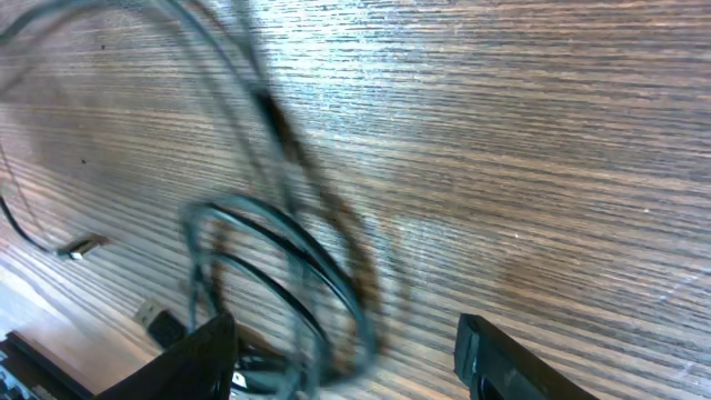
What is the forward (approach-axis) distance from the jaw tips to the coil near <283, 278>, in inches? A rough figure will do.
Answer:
2
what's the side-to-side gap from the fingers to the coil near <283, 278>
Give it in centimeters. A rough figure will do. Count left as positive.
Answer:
3
